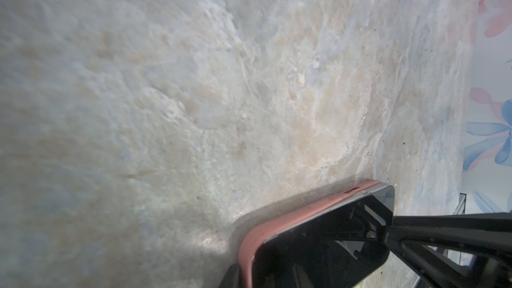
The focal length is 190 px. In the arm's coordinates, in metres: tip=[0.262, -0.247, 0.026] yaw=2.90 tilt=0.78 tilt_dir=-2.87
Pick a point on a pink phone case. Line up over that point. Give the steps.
Pink phone case: at (266, 230)
Spot straight below the gripper: (263, 274)
Gap right in the picture ~ 0.006 m
Gap up in the picture ~ 0.019 m
Picture right, in the arm's axes = (cos(yaw), sin(yaw)) = (cos(2.90), sin(2.90)) = (-0.971, 0.239)
Picture up, in the arm's axes = (-sin(yaw), cos(yaw)) = (-0.239, -0.971)
Move = gap right * picture right + gap up * picture up = 0.006 * (-0.971, 0.239) + 0.019 * (-0.239, -0.971) = (-0.010, -0.017) m
Target = tip + move = (0.262, -0.247) + (-0.010, -0.017) = (0.252, -0.264) m
Length of the move = sqrt((-0.010)**2 + (-0.017)**2) = 0.01972 m
Lined up before moving (within 0.02 m)? 0.01972 < 0.02, so yes
